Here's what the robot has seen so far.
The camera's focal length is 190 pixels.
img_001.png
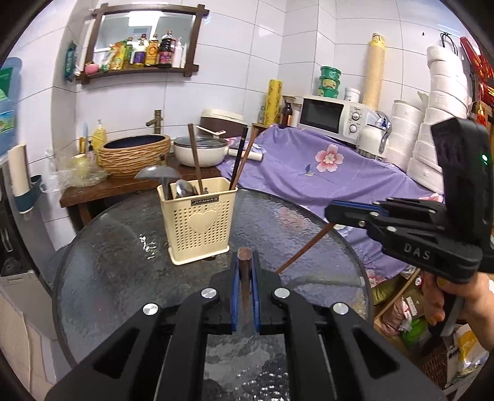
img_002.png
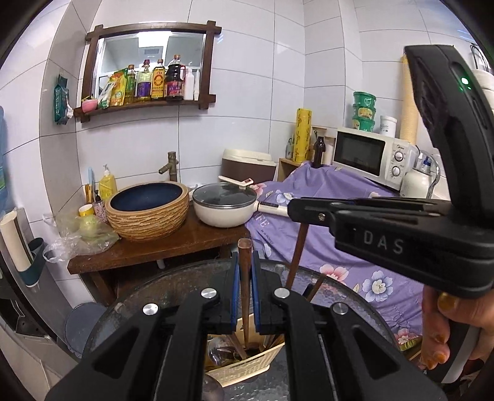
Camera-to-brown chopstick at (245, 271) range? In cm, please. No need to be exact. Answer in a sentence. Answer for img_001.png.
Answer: It's about 11 cm away.
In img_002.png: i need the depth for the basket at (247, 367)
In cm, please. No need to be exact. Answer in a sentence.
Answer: The depth is 22 cm.
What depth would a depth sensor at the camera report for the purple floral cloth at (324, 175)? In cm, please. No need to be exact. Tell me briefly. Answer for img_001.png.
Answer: Roughly 91 cm from the viewpoint.
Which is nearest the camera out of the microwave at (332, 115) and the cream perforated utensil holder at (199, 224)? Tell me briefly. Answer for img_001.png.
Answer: The cream perforated utensil holder.
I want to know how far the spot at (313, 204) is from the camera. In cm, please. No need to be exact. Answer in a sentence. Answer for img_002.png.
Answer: The camera is 13 cm from the spot at (313, 204).
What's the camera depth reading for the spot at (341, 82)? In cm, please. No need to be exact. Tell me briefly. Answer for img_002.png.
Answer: About 90 cm.
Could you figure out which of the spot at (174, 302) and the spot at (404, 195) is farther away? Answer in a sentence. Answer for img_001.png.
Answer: The spot at (404, 195), it's more distant.
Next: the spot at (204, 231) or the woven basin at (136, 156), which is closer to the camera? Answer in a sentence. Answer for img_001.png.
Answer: It looks like the spot at (204, 231) is nearer.
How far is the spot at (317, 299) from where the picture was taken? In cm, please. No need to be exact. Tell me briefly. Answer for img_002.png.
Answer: Approximately 48 cm.
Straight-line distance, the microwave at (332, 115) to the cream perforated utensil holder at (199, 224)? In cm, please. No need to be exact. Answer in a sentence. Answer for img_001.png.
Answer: I get 103 cm.
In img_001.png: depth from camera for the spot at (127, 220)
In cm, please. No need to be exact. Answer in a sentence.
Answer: The camera is 48 cm from the spot at (127, 220).
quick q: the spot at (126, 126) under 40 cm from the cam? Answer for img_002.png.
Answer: nope
